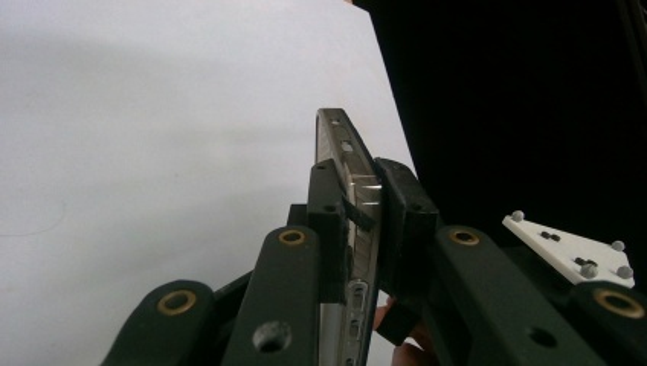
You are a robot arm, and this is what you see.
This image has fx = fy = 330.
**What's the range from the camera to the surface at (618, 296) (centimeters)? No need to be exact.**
6

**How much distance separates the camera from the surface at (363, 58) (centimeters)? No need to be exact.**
42

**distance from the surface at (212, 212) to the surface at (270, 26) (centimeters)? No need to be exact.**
18

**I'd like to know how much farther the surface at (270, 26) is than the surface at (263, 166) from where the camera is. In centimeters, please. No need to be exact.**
4

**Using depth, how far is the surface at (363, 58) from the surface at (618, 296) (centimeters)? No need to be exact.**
40

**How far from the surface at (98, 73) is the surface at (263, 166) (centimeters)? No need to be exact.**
12

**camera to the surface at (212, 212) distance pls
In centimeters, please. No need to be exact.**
21

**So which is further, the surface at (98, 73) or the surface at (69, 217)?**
surface at (98, 73)

